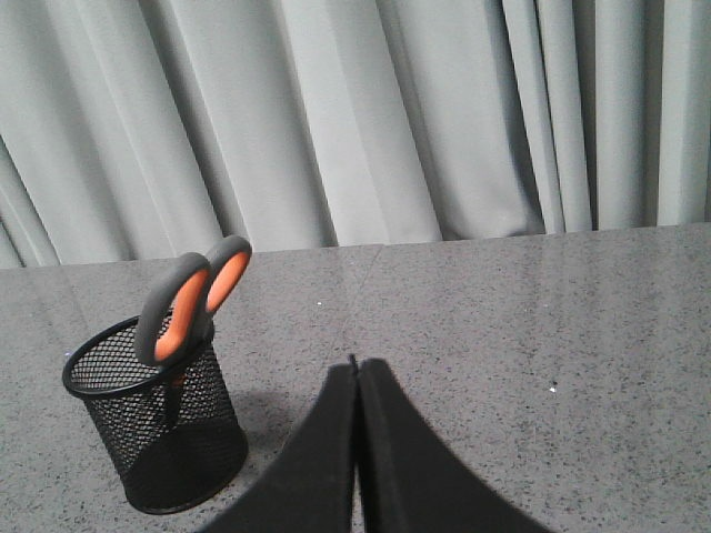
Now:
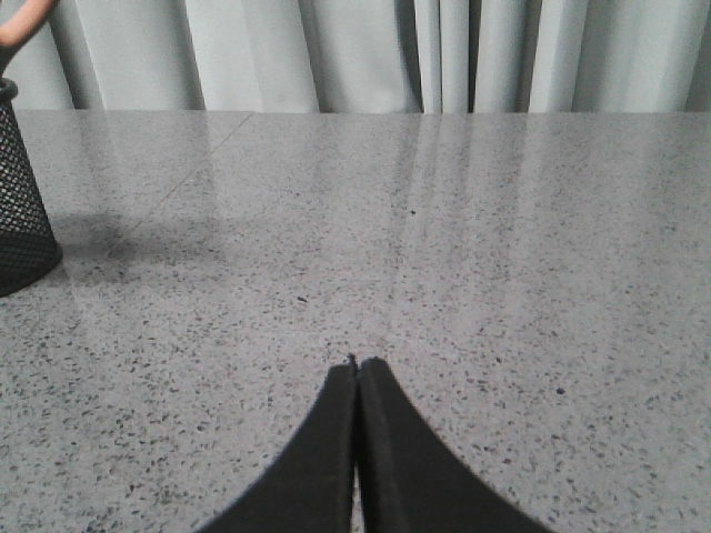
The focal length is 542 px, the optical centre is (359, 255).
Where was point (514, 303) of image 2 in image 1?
[678, 517]
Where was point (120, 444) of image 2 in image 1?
out of view
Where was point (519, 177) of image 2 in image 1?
[661, 326]
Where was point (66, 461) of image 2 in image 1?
out of view
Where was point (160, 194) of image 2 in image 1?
[316, 363]
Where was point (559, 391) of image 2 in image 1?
out of view
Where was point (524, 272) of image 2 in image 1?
[684, 471]
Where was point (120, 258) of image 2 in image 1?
hidden
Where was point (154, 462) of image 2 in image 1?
out of view
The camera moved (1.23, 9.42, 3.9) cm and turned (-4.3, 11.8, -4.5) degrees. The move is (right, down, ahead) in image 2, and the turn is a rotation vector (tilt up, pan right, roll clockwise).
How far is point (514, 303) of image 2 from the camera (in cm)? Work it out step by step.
Same point in image 1: (678, 517)
Lens distortion: small
With the camera's turn undone = (678, 517) rotated by (4.3, -11.8, 4.5) degrees = (518, 466)
Shift in y = 466 - 303 = 163 px
Pixels from centre = 466 - 255 = 211 px
Depth = (focal length × move down - pixels from centre × move ahead) / shift = (542 × 9.42 - 211 × 3.9) / 163 = (5105.64 - 822.9) / 163 = 4282.74 / 163 = 26.3 cm
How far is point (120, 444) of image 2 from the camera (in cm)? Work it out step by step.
Same point in image 1: out of view, so can't triangulate
Estimated depth ≈ 19.8 cm
